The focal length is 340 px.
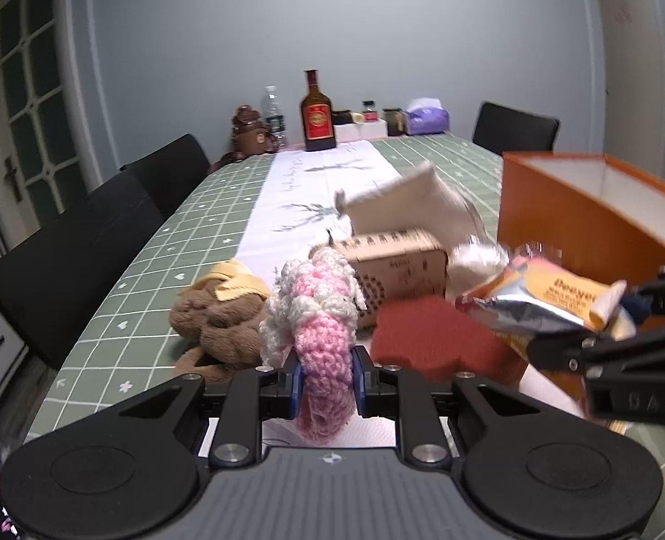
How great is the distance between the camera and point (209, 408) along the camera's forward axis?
0.296 ft

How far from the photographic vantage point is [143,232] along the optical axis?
0.553 m

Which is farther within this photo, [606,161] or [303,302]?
[606,161]

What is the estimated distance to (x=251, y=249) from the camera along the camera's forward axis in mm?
465

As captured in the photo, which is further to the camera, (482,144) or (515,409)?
(482,144)

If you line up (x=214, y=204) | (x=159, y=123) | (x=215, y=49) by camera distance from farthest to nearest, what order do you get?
(x=159, y=123) → (x=215, y=49) → (x=214, y=204)

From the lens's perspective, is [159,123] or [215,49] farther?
[159,123]

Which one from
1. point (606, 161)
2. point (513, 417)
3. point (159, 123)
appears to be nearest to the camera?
point (513, 417)

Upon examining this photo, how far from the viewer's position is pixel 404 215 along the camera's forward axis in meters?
0.291

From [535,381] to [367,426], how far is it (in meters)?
0.136

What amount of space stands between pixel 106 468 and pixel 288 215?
523 millimetres

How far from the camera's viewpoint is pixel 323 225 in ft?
1.649

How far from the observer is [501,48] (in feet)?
3.149

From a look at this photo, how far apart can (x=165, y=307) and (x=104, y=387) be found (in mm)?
129

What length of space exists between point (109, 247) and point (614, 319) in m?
0.606

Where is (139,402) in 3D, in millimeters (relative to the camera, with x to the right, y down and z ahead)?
(-52, 36, 76)

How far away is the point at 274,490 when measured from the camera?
4.9 cm

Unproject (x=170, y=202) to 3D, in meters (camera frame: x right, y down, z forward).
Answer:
(-0.363, -0.153, 0.686)

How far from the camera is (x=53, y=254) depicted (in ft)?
1.130

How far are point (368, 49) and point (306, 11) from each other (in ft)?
0.830

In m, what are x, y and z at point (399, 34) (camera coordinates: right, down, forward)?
(0.233, -0.817, 0.943)

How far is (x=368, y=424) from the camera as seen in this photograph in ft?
0.705

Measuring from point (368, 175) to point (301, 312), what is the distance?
0.608 m
